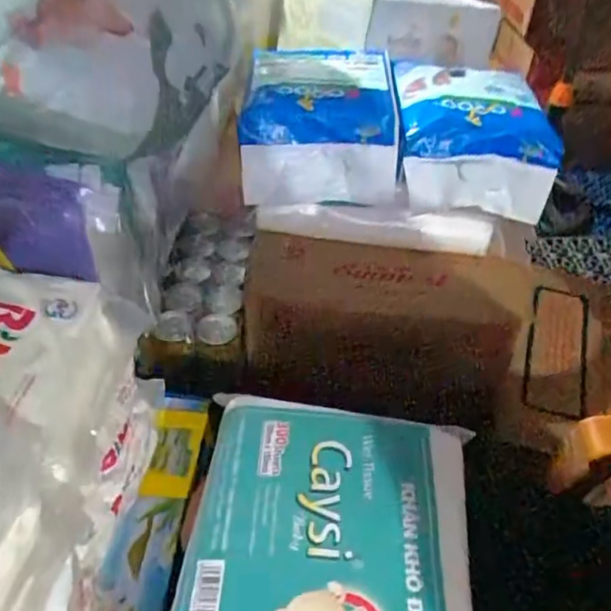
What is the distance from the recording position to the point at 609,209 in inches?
65.77

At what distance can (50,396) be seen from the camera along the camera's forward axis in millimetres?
421

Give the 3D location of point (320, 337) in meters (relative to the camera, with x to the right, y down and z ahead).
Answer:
(0.020, 0.042, 0.776)

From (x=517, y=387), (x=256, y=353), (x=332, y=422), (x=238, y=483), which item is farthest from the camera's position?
(x=517, y=387)

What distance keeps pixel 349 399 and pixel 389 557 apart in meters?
0.455

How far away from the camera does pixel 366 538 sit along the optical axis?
15.91 inches

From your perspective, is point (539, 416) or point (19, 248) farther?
point (539, 416)

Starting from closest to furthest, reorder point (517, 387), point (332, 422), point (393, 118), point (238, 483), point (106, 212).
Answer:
point (238, 483) → point (332, 422) → point (106, 212) → point (393, 118) → point (517, 387)

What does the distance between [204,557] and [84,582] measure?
5.06 inches

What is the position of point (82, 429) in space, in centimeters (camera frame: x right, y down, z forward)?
(-16.3, 9.1, 43.1)

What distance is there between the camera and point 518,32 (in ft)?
4.958

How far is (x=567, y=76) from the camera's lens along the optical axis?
5.337 feet

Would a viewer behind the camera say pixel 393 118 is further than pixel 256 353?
No

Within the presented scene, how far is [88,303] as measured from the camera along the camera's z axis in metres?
0.481

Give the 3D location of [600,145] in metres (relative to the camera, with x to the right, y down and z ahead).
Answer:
(0.805, -0.436, 1.603)

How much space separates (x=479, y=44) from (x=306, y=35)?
0.405 metres

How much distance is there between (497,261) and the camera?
2.550 feet

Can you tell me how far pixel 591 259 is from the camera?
159.3 cm

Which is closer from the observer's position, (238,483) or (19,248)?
(238,483)

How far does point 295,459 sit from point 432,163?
36.9 centimetres

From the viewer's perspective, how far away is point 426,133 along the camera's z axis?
639 millimetres

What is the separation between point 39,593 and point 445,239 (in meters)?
0.561

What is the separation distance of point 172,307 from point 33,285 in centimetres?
25.7
